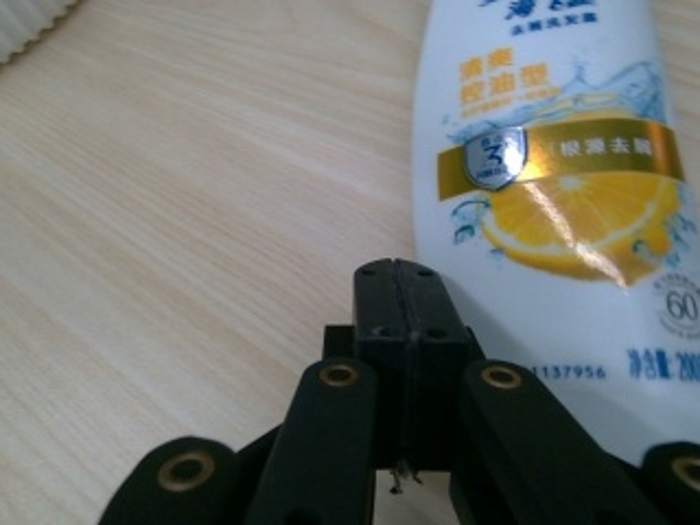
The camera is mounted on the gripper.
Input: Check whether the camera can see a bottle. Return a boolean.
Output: True
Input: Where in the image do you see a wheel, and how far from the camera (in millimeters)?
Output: No wheel in view
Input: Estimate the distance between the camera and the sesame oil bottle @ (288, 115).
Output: Sesame oil bottle not visible
